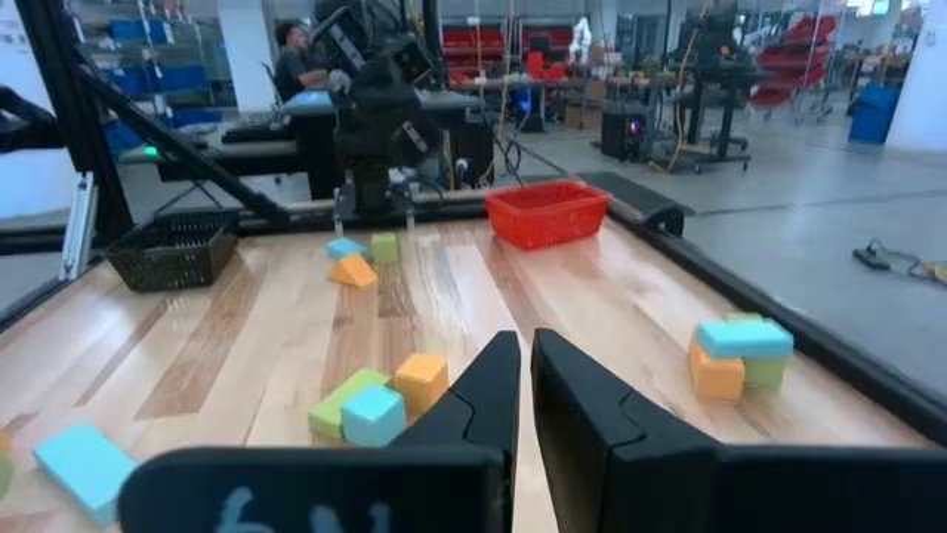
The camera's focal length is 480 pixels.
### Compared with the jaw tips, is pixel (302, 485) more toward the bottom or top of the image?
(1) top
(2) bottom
2

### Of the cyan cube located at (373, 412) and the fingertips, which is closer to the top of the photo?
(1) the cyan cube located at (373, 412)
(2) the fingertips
2

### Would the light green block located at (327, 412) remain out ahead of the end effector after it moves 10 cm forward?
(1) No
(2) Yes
2

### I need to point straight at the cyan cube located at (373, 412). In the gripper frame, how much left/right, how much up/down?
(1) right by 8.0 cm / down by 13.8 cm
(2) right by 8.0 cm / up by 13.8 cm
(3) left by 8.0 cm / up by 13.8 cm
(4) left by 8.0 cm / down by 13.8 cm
4

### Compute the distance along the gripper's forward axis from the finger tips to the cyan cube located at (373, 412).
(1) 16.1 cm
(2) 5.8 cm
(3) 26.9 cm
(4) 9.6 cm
1

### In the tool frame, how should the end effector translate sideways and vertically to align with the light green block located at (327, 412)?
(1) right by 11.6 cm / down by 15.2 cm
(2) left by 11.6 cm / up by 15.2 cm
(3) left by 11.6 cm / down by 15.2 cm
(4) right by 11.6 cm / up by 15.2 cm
3

